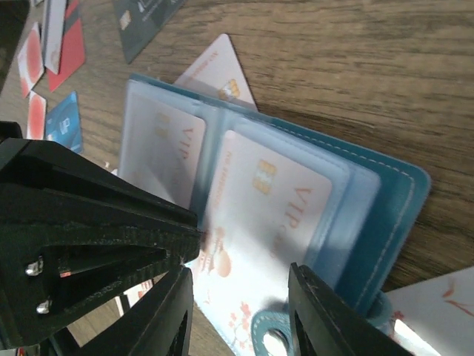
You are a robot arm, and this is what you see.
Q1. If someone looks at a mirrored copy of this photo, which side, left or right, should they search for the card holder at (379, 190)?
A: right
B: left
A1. B

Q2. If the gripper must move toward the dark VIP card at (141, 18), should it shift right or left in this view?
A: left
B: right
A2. A

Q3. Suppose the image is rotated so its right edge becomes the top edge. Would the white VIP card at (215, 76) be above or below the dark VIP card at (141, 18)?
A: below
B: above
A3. B

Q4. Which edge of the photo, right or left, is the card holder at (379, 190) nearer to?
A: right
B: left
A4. A

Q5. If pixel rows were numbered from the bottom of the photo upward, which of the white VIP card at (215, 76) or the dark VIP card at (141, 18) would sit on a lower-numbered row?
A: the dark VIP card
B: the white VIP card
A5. B

